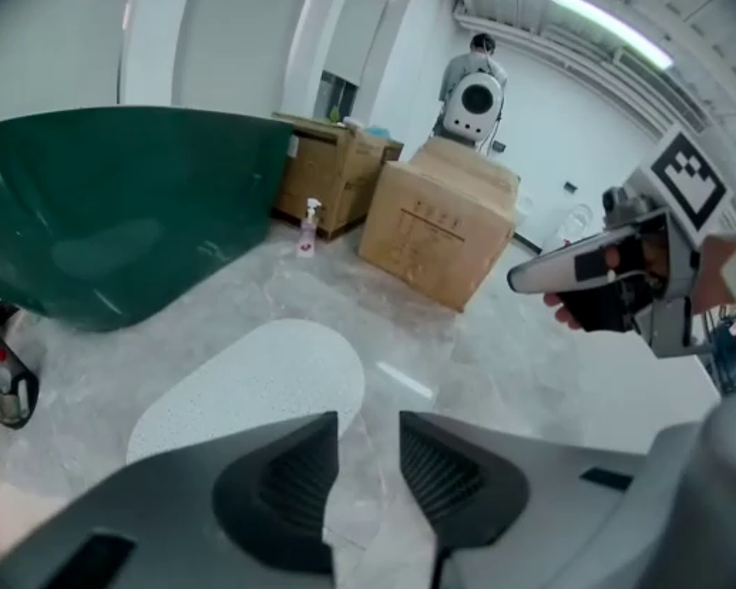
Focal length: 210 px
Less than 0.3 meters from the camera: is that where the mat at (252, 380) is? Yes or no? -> no
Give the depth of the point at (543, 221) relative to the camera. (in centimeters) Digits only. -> 242.6
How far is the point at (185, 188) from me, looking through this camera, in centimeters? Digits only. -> 41.7
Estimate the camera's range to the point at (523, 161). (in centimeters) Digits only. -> 221.0
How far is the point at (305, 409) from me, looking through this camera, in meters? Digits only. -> 0.464
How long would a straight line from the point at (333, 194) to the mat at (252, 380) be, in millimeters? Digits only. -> 803
